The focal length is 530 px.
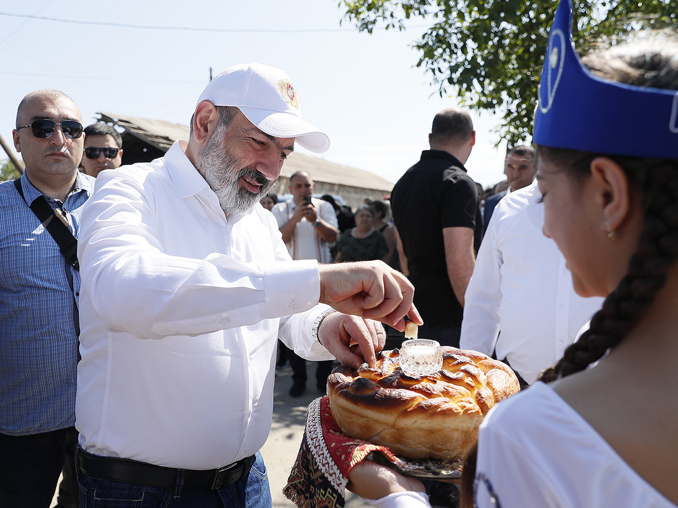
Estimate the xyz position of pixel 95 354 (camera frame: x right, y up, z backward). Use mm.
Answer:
(-803, -333, -1789)

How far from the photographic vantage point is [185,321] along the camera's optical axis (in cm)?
134

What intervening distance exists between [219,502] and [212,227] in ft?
3.18

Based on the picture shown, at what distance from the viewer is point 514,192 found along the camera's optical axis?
111 inches

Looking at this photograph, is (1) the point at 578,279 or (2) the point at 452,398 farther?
(2) the point at 452,398

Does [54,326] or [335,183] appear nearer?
[54,326]

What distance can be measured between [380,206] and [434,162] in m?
4.13

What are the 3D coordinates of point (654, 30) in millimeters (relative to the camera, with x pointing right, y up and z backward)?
(592, 419, -983)

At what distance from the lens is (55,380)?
2.84 meters

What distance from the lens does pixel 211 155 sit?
2025 mm

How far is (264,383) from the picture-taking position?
1.98m

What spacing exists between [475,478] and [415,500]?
0.32 metres

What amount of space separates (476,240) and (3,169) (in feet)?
201

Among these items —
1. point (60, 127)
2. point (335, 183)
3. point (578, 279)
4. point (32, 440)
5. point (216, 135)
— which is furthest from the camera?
point (335, 183)

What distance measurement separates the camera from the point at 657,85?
2.64 feet

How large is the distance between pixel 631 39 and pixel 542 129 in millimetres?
246

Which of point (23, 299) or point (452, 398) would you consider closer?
point (452, 398)

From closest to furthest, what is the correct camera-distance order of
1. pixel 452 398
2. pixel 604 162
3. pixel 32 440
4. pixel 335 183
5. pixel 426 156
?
1. pixel 604 162
2. pixel 452 398
3. pixel 32 440
4. pixel 426 156
5. pixel 335 183

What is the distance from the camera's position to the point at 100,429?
172 centimetres

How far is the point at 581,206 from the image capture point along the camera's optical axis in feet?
2.86

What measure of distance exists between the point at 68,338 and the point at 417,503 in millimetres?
2345

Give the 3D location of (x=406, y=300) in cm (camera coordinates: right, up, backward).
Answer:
(21, -14, -163)

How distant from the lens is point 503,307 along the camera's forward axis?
8.62 feet
